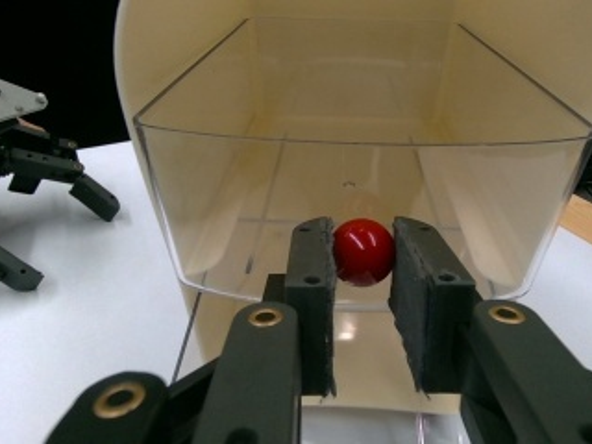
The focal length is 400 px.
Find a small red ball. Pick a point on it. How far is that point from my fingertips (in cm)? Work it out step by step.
Where the fingertips would meet: pixel (358, 245), depth: about 11.2 cm
Small red ball: pixel (361, 250), depth: about 9.3 cm
Forward = object depth - fingertip depth = 9.3 - 11.2 = -1.9 cm
Right of the fingertips: about -0.1 cm
Down from the fingertips: about 0.0 cm
Distance = sqrt(forward^2 + right^2 + down^2) = sqrt((-1.9)^2 + (-0.1)^2 + 0.0^2) = 1.9 cm
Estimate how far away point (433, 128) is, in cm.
26.1
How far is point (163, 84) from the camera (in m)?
0.129
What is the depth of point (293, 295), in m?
0.071
